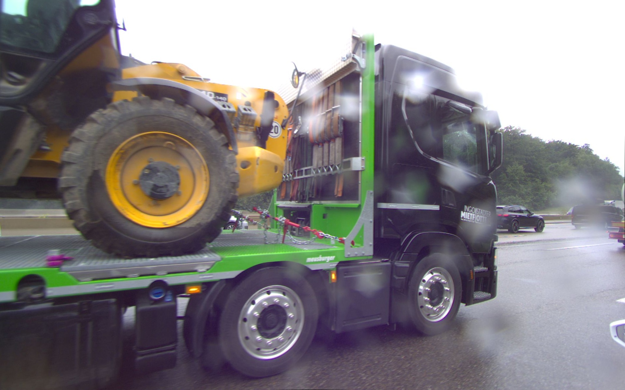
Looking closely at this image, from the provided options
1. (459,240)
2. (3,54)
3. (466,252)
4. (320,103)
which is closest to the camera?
(3,54)

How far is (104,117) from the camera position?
2202 millimetres

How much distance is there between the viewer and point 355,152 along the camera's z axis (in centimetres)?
304

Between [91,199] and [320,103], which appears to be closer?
[91,199]

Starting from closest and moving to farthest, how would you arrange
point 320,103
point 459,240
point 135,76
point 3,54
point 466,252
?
point 3,54 < point 135,76 < point 320,103 < point 459,240 < point 466,252

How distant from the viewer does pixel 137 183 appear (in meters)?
2.40

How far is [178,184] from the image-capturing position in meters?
2.44

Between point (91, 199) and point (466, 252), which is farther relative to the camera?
point (466, 252)

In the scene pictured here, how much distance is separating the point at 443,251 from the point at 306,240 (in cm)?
162

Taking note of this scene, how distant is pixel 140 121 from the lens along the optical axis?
7.64 ft

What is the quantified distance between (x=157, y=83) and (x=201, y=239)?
1.48 meters

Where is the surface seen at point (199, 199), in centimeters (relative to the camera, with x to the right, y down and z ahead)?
(-93, 2, 258)

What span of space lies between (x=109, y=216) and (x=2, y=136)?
3.92 ft

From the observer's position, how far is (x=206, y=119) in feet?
10.6

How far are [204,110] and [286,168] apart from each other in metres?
1.29

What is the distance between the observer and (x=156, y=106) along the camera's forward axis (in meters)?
2.39

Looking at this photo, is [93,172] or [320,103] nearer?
[93,172]

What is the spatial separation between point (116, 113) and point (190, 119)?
2.11 feet

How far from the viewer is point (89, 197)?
228cm

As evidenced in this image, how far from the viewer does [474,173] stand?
4.11m

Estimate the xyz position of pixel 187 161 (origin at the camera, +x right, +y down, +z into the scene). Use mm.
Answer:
(-985, -264, 2468)

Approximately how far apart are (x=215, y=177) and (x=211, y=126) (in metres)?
0.58

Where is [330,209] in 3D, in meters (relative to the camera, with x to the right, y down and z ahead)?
(0.17, 0.12, 3.33)
